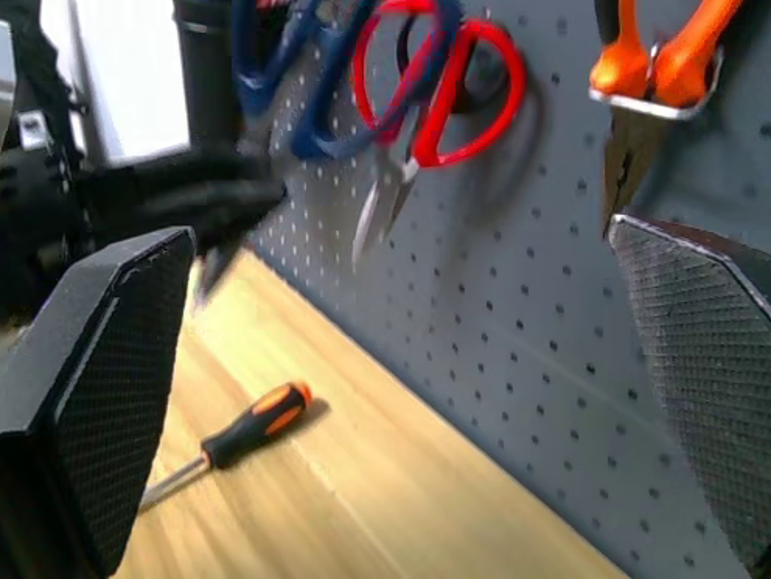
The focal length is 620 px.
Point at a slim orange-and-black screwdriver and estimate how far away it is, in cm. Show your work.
Position in the image: (241, 431)
Edge pixels: (150, 507), (308, 389)
Size in the image = sqrt((308 - 150)**2 + (507 - 389)**2) = 197 px
True size ~ 12.8 cm
Depth = focal length * true size / size in the image = 620 * 12.8 / 197 = 40.3 cm
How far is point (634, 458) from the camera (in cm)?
33.8
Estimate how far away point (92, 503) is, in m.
0.07
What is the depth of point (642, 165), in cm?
27.1
